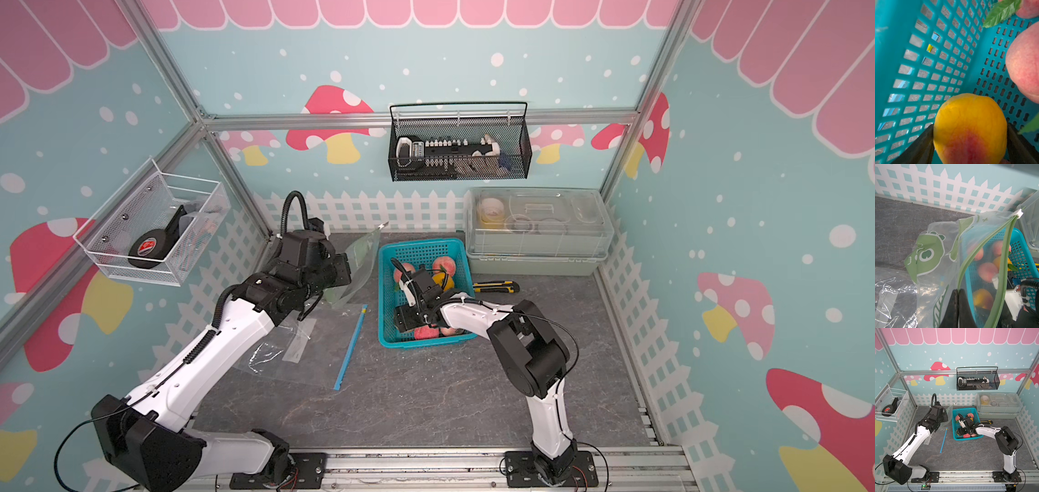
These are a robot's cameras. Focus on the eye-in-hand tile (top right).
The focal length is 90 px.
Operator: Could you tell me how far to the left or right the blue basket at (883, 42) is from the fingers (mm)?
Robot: 52 mm left or so.
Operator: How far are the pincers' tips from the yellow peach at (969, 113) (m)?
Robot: About 0.030 m straight-line.
